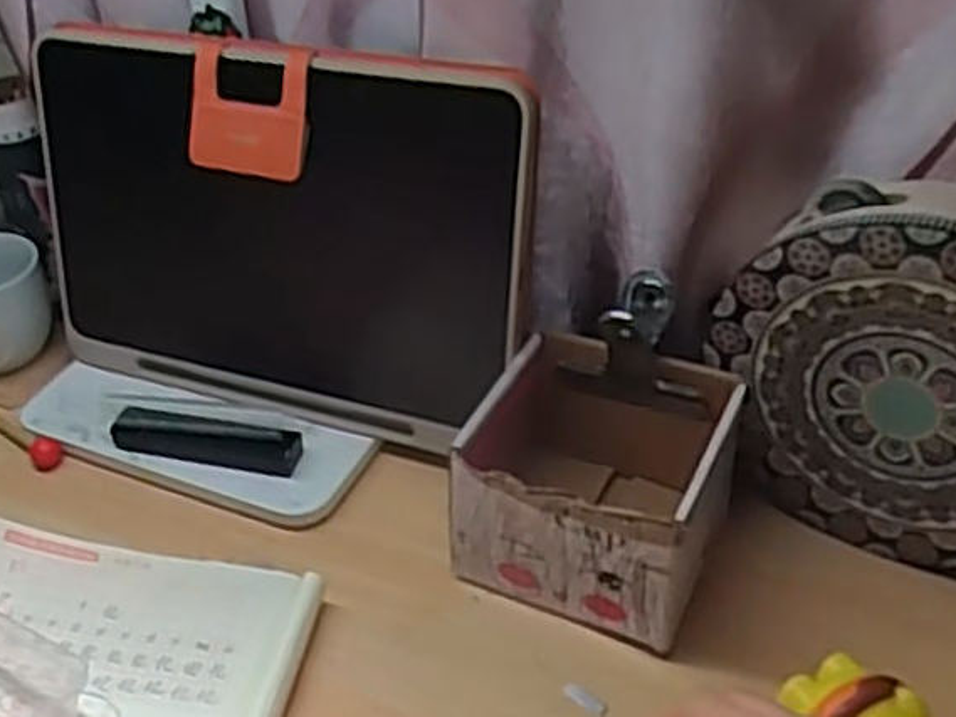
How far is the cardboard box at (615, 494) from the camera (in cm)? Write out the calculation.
Edges: (666, 357), (566, 618)
Real size ≈ 13.5 cm
Size in pixels = √((666 - 566)² + (618 - 357)²) = 280 px
Focal length ≈ 1140 px
Distance = focal length · real size / size in pixels = 1140 · 13.5 / 280 = 55.0 cm
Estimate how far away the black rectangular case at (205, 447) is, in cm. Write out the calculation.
Edges: (111, 426), (301, 457)
Real size ≈ 10.9 cm
Size in pixels = √((301 - 111)² + (457 - 426)²) = 193 px
Distance = focal length · real size / size in pixels = 1140 · 10.9 / 193 = 64.4 cm
